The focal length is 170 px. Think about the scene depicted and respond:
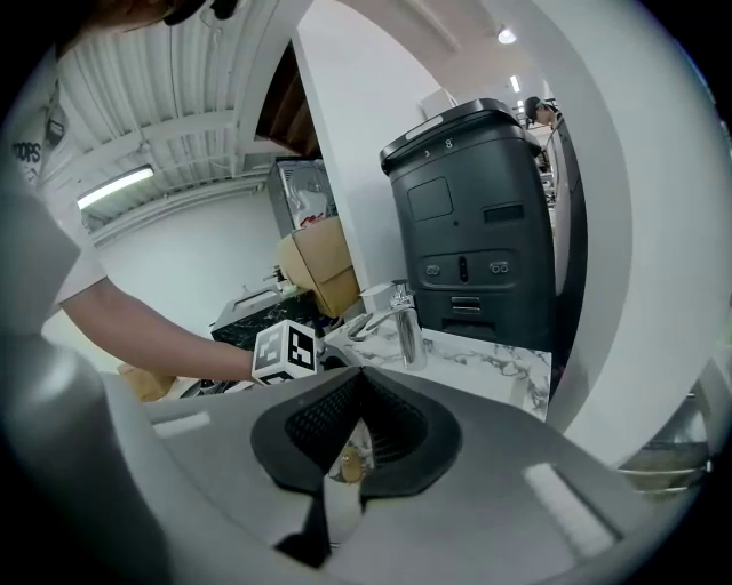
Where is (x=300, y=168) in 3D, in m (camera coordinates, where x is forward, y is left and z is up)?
(1.401, 0.610, 1.113)

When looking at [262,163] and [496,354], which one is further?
[262,163]

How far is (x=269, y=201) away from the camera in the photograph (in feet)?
9.584

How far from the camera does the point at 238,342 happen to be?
632 millimetres

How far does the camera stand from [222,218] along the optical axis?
2.446 meters

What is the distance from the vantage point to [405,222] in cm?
64.0

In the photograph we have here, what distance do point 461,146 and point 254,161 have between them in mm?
2976

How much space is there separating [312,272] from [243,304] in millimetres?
790

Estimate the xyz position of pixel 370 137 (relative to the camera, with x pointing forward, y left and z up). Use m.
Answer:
(0.763, -0.029, 0.799)

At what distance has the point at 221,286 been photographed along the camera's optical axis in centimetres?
252.2

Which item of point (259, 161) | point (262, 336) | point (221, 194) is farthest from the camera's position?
point (221, 194)

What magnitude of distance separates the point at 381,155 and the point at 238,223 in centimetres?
320.8

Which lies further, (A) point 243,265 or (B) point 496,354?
(A) point 243,265

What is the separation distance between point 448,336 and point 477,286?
306mm

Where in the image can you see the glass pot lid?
(350, 464)

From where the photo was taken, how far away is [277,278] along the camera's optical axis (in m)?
1.106

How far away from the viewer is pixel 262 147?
1764 millimetres

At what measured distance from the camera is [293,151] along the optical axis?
6.199 ft
